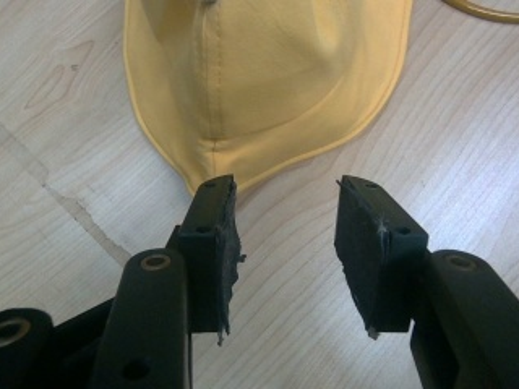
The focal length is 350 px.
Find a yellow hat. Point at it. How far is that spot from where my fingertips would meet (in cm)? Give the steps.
Where the fingertips would meet: pixel (284, 218), depth ≈ 11.4 cm
Yellow hat: pixel (263, 76), depth ≈ 14.2 cm
Ahead = object depth - fingertip depth = 14.2 - 11.4 = 2.8 cm
Right of the fingertips ≈ -0.6 cm
Down from the fingertips ≈ -5.5 cm
Distance = √(ahead² + right² + down²) = √(2.8² + (-0.6)² + (-5.5)²) = 6.2 cm
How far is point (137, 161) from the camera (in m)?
0.219
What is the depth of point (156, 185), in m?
0.216
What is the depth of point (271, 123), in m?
0.168
